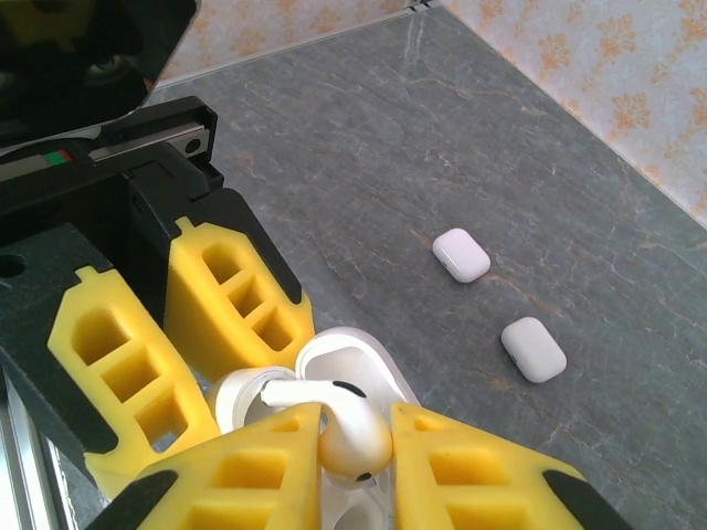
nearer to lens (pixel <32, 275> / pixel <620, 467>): Pixel <32, 275>
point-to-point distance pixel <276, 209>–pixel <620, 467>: 416 mm
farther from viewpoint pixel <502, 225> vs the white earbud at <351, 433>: Pixel <502, 225>
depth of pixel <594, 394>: 402 mm
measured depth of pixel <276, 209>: 490 mm
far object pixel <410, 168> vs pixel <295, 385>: Pixel <410, 168>
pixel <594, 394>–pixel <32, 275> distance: 443 mm
